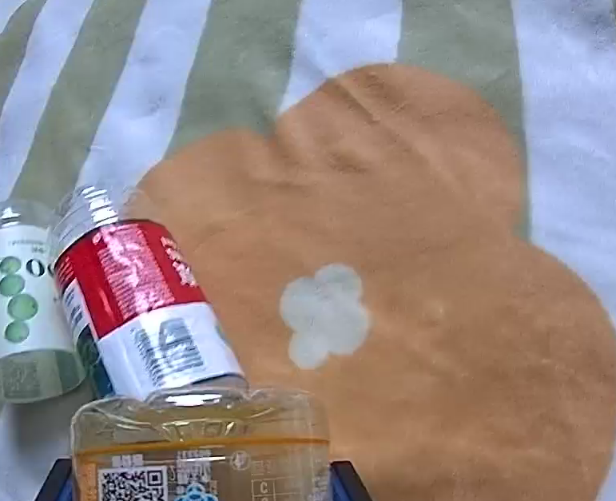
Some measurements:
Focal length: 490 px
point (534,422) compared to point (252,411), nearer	point (252,411)
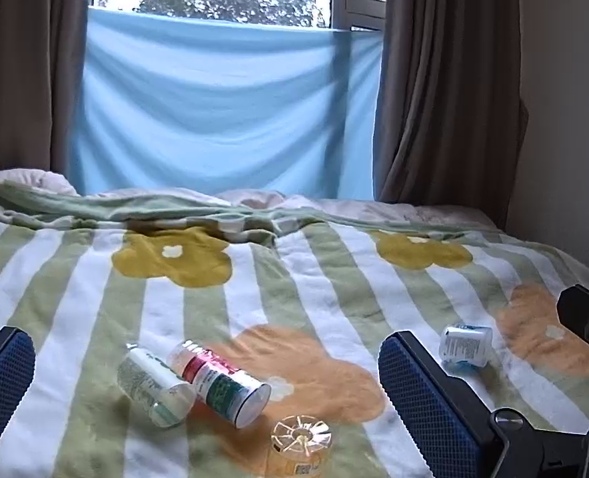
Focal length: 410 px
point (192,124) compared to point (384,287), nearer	point (384,287)
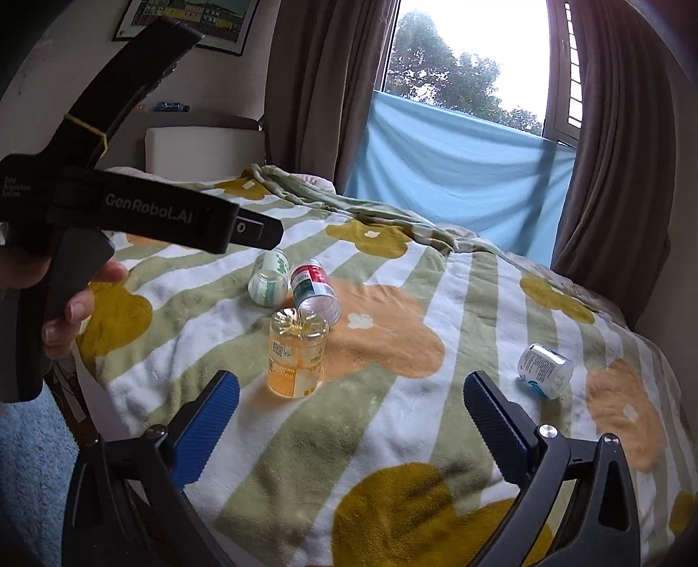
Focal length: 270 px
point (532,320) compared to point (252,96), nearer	point (532,320)
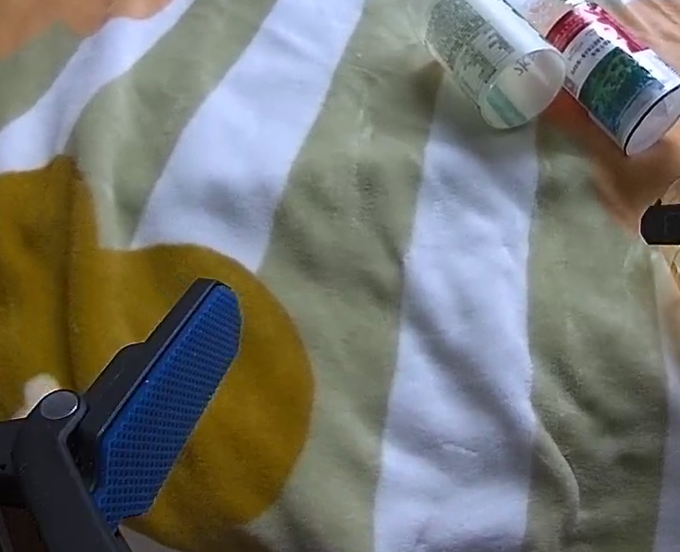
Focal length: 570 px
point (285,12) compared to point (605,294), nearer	point (605,294)
